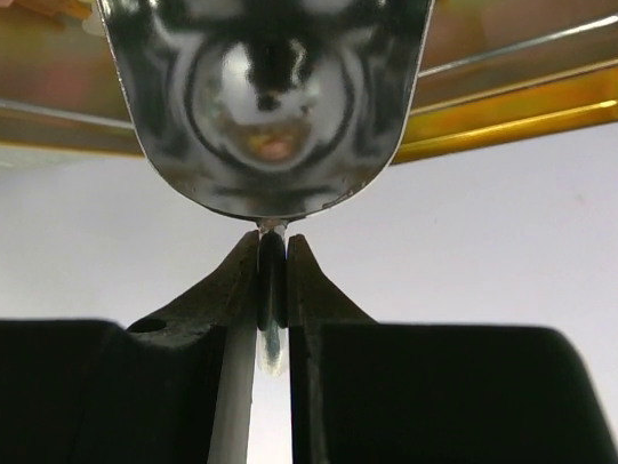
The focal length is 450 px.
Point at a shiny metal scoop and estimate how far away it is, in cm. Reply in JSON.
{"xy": [265, 34], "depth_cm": 8.6}
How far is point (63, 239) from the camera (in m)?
0.484
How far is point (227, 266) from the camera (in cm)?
11.1
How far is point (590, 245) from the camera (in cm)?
47.8
